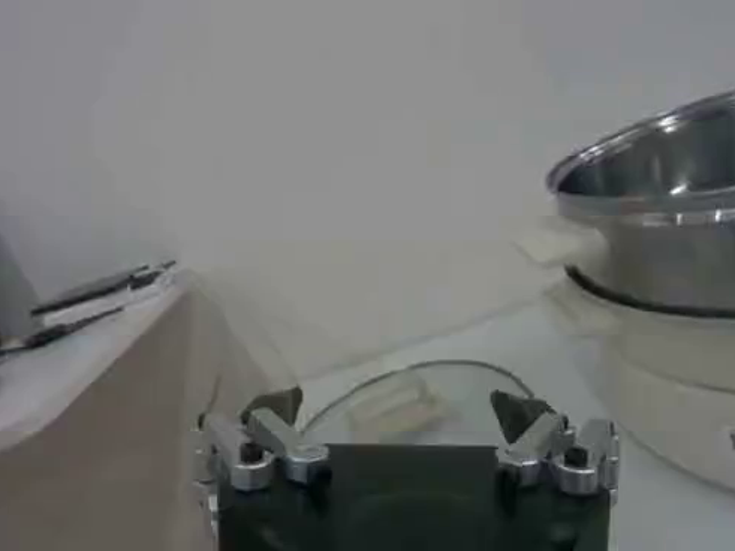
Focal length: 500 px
Please report the distance between the lens and pixel column 586, row 84. Roughly is fine. Say it as you would aloud.
Answer: sixty centimetres
Pixel column 550, row 267 is how far from the camera? Roughly is fine. Say it as you would aloud.
Answer: thirty-two centimetres
Estimate how far pixel column 550, row 267 lies from pixel column 586, row 84 in the physical scene. Roughly is fine. Say it as you would aloud.
Answer: thirty-nine centimetres
So which is further, pixel column 719, row 122 or pixel column 500, row 388?
Answer: pixel column 500, row 388
Which is closer: pixel column 105, row 412, pixel column 133, row 187?
Answer: pixel column 133, row 187
What's the depth to pixel column 675, row 520? Roughly is fine. Say it as you would aloud.
Answer: thirty-three centimetres
Please give distance of pixel column 719, row 122 from pixel column 675, row 520. Roughly is fine. Say it as you would aloud.
Answer: thirty-four centimetres
